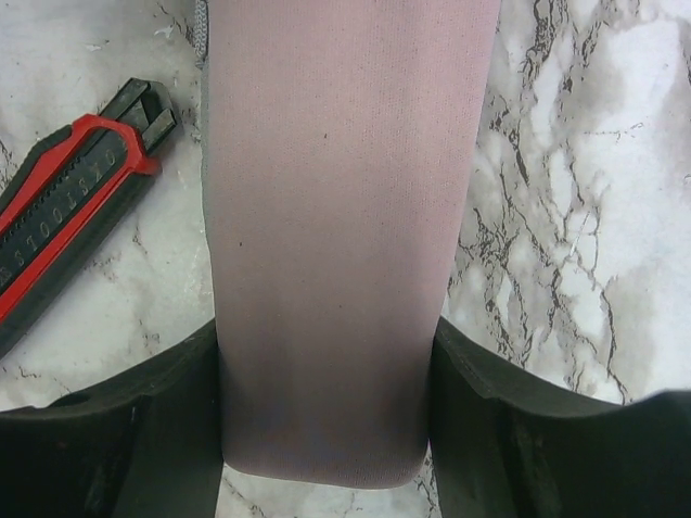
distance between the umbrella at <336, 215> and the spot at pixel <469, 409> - 0.050 metres
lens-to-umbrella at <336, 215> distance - 0.099 metres
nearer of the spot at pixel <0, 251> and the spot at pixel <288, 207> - the spot at pixel <288, 207>
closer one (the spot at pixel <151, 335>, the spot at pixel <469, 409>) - the spot at pixel <469, 409>
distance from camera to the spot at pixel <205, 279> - 0.164 metres
